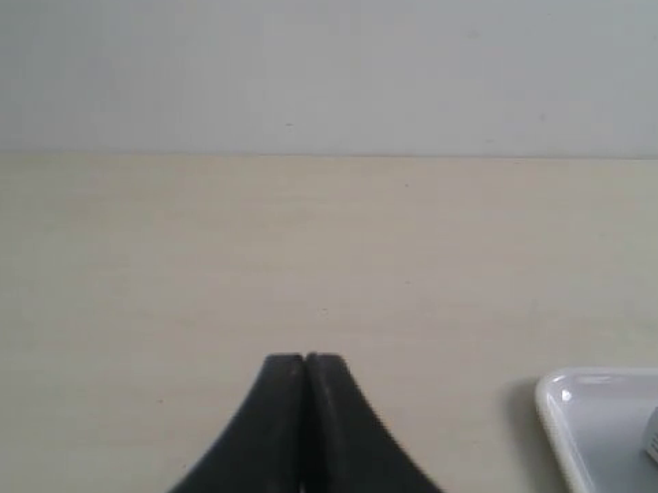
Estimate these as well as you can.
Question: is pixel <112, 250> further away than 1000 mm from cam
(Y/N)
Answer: N

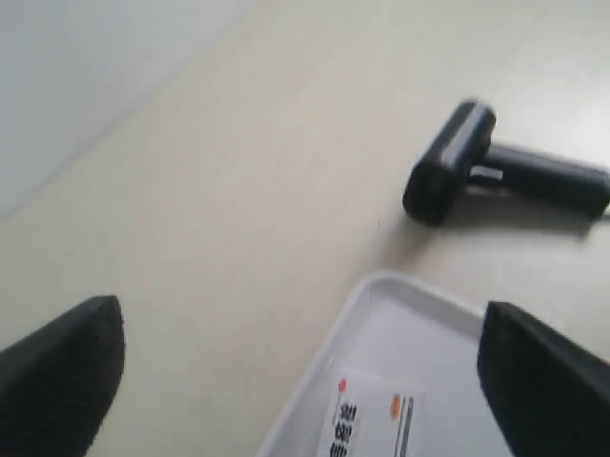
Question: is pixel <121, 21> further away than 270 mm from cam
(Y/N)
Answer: Y

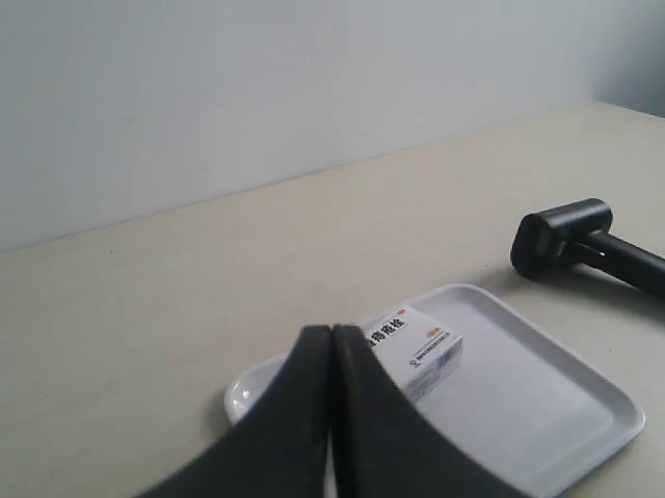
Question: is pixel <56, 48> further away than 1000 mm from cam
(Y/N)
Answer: N

